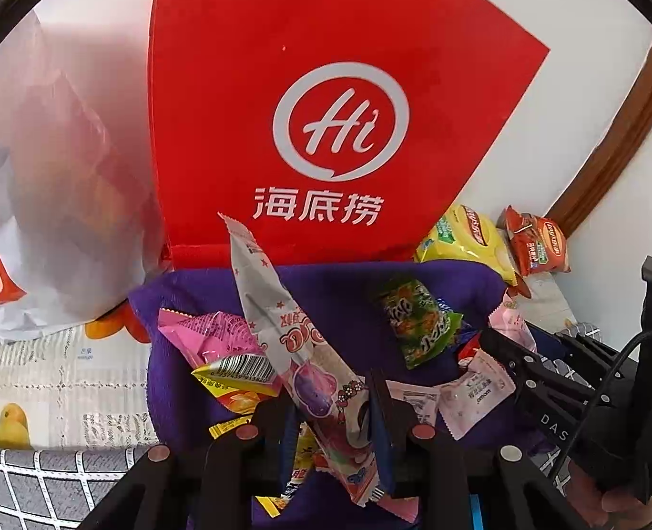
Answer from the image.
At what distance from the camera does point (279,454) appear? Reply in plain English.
Along the camera's viewing axis, point (279,454) is 2.6in out.
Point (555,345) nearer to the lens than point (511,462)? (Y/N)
N
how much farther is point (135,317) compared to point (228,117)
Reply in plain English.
Along the viewing axis, point (135,317) lies beyond point (228,117) by 2.5in.
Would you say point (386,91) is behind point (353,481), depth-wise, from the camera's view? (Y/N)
Y
